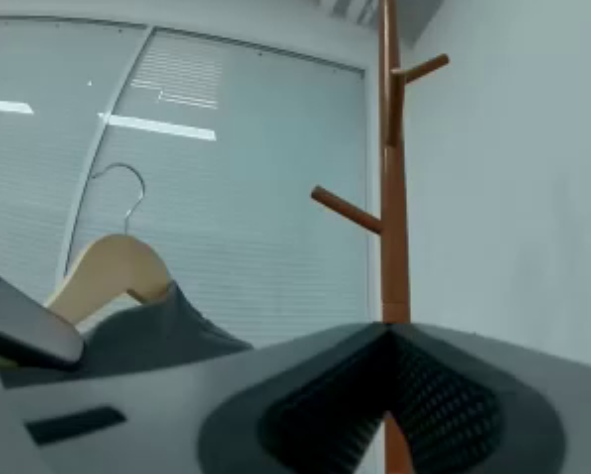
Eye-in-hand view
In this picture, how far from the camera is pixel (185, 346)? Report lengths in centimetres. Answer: 25.4
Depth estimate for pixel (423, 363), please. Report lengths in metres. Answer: 0.086
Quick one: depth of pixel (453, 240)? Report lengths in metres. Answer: 0.948
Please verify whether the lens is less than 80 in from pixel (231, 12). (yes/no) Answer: yes
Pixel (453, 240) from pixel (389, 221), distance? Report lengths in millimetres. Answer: 806
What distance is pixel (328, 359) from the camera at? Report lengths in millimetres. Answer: 87
